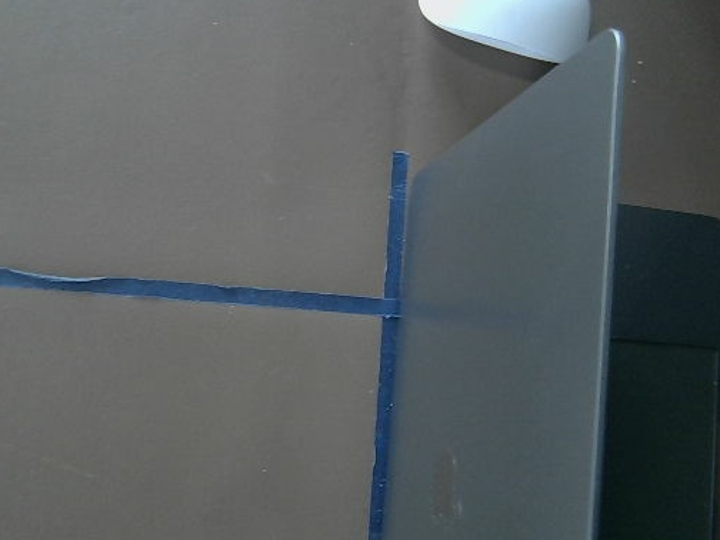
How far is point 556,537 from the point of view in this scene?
202mm

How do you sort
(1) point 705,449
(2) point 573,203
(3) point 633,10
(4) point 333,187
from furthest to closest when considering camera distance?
(3) point 633,10, (1) point 705,449, (4) point 333,187, (2) point 573,203

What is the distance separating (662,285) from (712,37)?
0.182m

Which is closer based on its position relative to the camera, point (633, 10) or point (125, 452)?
point (125, 452)

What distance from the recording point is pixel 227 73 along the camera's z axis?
367mm

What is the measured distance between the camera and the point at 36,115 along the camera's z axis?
0.338 metres

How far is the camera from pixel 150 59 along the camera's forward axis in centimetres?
35.6

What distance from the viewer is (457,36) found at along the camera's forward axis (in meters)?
0.407

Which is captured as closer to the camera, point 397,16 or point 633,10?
point 397,16

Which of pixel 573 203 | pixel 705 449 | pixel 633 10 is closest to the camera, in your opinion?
pixel 573 203

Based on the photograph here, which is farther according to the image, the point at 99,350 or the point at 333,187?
the point at 333,187

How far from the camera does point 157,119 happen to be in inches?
13.97

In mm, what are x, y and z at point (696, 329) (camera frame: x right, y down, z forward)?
(202, 36, 409)

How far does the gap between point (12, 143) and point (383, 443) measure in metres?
0.254

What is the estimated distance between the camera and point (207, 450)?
34.9 cm

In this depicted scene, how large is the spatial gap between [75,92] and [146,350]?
0.142m

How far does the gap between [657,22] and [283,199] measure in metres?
0.280

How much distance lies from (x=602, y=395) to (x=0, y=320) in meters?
0.283

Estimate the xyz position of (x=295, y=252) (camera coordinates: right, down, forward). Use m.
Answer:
(-0.036, -0.010, 0.370)

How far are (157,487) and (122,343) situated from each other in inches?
3.03

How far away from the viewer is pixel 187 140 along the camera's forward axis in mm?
358

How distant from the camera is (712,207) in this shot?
1.455 feet

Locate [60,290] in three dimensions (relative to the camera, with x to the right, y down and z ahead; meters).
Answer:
(-0.154, 0.011, 0.336)
